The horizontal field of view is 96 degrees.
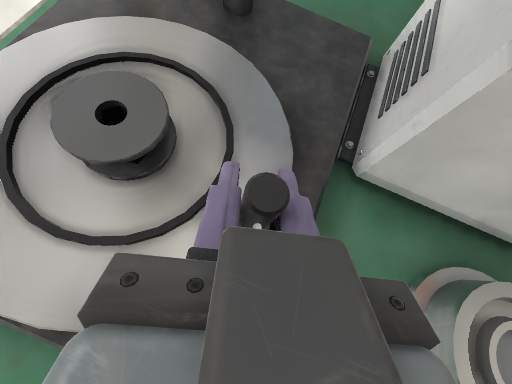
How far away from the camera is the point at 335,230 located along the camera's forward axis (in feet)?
0.803

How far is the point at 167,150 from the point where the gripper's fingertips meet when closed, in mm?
76

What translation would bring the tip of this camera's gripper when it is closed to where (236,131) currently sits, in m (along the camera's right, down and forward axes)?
(-0.017, -0.045, 0.040)

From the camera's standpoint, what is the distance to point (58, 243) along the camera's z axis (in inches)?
6.03

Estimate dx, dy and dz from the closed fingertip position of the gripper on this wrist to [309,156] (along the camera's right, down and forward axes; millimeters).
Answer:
(53, -29, 70)

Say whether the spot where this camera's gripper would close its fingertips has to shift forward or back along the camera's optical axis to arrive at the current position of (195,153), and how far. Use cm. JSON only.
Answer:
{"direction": "forward", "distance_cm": 2.8}

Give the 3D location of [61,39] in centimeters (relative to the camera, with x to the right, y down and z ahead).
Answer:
(-17.1, -13.4, 20.4)

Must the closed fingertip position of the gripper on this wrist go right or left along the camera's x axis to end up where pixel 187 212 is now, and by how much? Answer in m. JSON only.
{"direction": "left", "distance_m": 0.049}

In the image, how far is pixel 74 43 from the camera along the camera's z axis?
0.204 meters

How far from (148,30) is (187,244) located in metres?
0.205

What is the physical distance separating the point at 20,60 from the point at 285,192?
0.252 metres

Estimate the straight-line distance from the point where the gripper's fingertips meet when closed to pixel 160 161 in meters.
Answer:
0.076

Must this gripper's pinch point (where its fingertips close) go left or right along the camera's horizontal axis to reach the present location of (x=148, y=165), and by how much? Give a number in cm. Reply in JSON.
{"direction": "left", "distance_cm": 8.0}

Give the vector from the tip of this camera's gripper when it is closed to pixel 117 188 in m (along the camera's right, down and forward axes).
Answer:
(-0.101, 0.004, 0.011)

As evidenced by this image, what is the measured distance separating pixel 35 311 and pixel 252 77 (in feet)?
0.772

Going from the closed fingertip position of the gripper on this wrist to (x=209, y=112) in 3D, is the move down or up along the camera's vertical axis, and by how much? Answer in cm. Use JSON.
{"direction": "up", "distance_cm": 6.2}

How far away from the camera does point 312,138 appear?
0.236 m

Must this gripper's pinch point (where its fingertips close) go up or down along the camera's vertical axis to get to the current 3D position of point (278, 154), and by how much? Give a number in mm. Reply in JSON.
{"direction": "up", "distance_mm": 25}

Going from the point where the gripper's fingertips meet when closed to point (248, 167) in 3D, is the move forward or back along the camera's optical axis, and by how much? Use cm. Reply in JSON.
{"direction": "forward", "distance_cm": 3.1}

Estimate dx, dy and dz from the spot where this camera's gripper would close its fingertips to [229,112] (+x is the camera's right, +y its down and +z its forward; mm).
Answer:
(-23, -63, 45)
